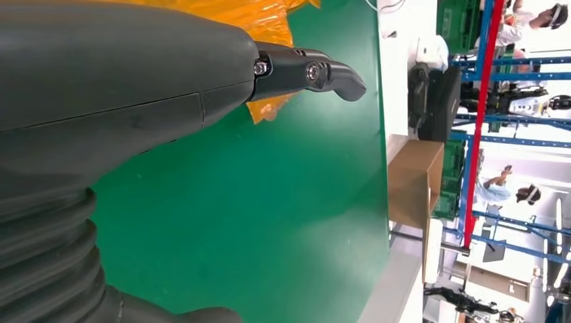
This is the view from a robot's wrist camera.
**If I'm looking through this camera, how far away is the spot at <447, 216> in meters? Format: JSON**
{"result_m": 2.88}

